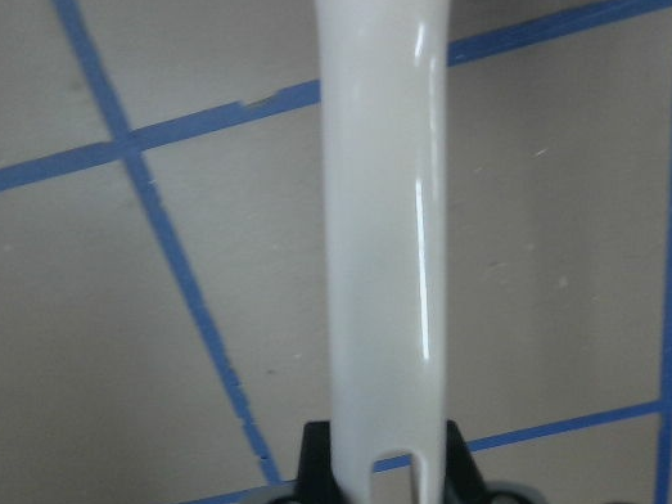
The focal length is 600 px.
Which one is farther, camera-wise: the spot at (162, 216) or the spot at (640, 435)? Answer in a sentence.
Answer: The spot at (640, 435), it's more distant.
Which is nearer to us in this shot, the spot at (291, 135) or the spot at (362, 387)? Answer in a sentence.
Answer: That's the spot at (362, 387).
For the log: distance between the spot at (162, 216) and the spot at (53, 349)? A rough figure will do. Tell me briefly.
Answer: Approximately 10 cm.
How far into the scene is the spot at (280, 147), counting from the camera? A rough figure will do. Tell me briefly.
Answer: Roughly 27 cm from the viewpoint.
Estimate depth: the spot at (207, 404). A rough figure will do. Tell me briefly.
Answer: Looks like 34 cm.
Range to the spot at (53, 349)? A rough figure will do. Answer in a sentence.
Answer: It's roughly 32 cm from the lens.
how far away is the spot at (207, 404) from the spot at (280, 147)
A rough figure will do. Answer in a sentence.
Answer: It's about 16 cm.
